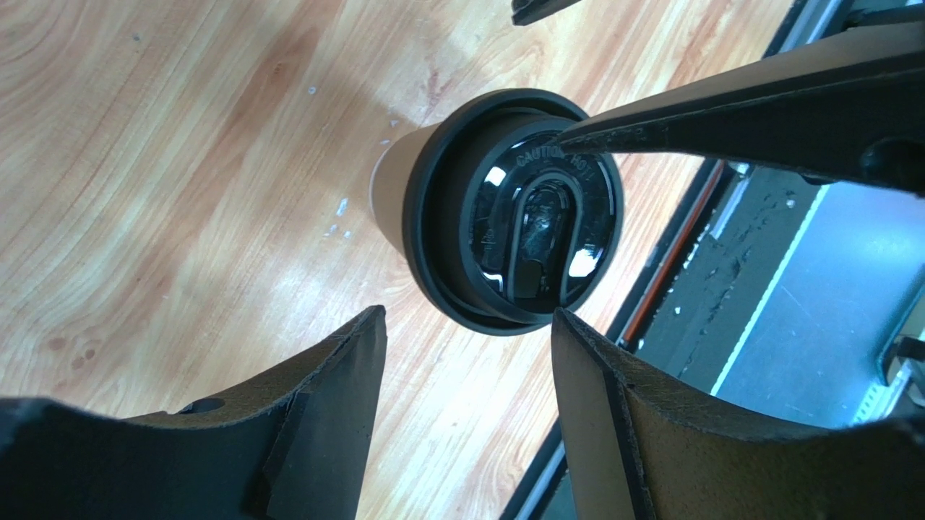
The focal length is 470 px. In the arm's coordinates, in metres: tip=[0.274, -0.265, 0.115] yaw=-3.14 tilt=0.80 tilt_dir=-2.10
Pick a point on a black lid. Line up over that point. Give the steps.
Black lid: pixel (512, 215)
Spot straight below the gripper: (454, 316)
Error right in the picture: about 0.012 m
Error up in the picture: about 0.035 m
Picture right, in the arm's axes = (cos(yaw), sin(yaw)) = (cos(-3.14), sin(-3.14)) = (-1.000, -0.002)
Picture up, in the arm's axes = (-sin(yaw), cos(yaw)) = (0.002, -1.000)
Move = error right * picture right + error up * picture up = 0.012 * (-1.000, -0.002) + 0.035 * (0.002, -1.000) = (-0.012, -0.035) m
Target = tip + move = (0.274, -0.265) + (-0.012, -0.035) = (0.262, -0.300) m
Length of the move = sqrt((-0.012)^2 + (-0.035)^2) = 0.037 m
Lined up before the move (within 0.02 m)? 0.037 >= 0.02, so no
